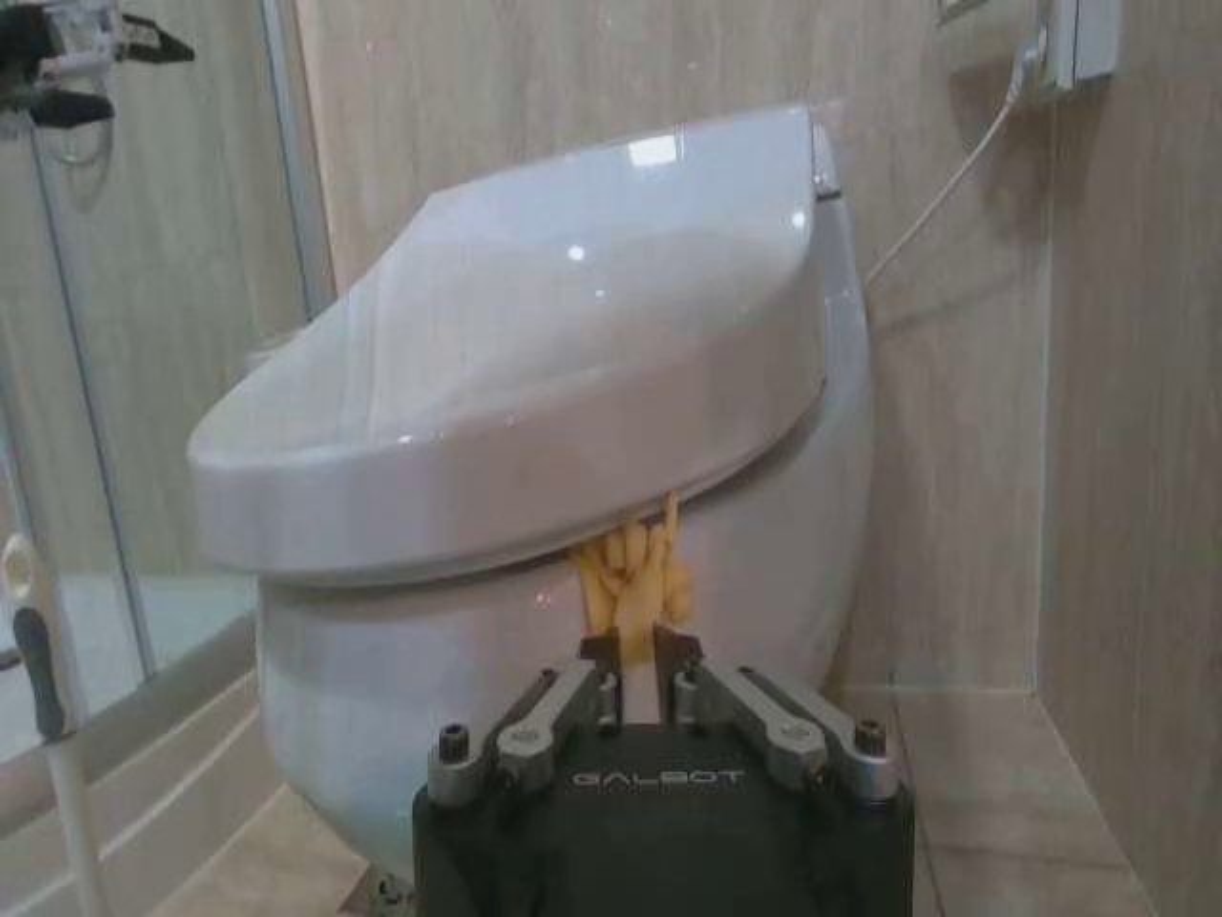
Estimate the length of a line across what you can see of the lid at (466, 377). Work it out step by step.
Actual size ≈ 30.7 cm
Opposite edges: (190, 452), (817, 283)
Size in pixels = √((817 - 190)² + (452 - 283)²) = 649 px
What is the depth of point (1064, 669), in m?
0.65
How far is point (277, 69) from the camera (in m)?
0.95
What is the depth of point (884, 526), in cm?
82.8
